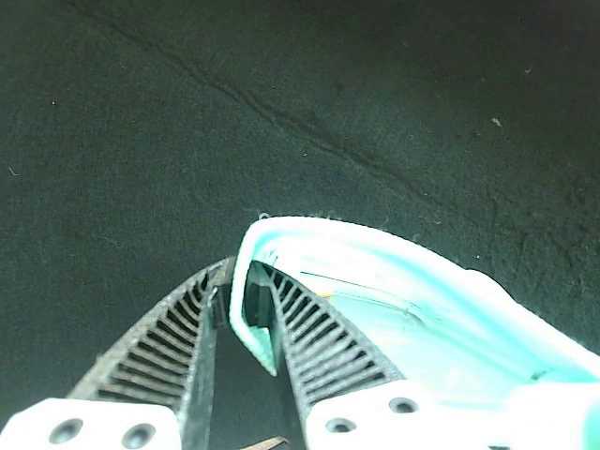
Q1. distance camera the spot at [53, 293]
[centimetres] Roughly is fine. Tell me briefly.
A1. 20cm.

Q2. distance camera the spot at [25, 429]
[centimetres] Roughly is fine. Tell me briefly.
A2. 7cm.

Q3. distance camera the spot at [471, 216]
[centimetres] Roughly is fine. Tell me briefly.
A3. 23cm.

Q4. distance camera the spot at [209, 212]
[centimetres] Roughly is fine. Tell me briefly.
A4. 22cm.

